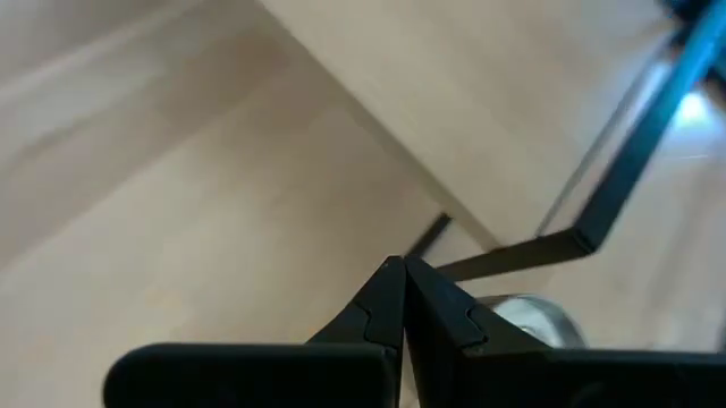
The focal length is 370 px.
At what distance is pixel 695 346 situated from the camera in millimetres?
350

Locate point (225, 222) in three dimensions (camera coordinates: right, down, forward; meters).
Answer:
(-0.096, 0.010, 0.249)

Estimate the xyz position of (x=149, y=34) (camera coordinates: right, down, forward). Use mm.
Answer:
(-159, -128, 267)

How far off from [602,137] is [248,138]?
0.221 metres

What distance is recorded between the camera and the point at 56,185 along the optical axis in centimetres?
22.4

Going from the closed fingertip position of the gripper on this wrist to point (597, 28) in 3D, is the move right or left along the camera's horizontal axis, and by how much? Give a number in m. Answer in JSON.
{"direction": "right", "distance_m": 0.112}

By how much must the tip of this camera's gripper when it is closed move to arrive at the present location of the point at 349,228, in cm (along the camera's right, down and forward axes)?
(-2.2, -0.4, 16.6)

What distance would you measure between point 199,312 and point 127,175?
0.101 m

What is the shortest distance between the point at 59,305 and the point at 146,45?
0.183 m

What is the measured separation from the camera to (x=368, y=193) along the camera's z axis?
287 mm

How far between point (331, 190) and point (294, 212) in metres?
0.033

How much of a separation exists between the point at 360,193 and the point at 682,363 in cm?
25.5

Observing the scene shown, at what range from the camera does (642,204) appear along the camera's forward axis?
1.239ft

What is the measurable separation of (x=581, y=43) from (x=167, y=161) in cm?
25.9

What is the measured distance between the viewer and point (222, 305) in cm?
23.5

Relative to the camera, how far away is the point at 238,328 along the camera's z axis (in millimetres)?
235

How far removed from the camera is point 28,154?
22.4 cm

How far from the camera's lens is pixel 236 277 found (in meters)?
0.242

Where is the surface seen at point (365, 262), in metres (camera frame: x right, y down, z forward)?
(0.000, 0.040, 0.272)

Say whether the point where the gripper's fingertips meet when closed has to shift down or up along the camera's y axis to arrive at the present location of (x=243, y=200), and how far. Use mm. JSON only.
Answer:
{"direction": "up", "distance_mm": 25}

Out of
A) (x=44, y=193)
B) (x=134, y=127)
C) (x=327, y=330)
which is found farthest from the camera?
(x=134, y=127)

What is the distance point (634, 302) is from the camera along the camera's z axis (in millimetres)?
341

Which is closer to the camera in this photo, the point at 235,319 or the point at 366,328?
the point at 366,328

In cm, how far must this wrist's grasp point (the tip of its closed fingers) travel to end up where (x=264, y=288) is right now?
16.1

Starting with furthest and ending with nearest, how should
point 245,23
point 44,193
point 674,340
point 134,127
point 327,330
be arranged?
point 674,340, point 245,23, point 134,127, point 44,193, point 327,330

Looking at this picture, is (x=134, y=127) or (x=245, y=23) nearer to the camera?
(x=134, y=127)

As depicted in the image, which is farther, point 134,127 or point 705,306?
point 705,306
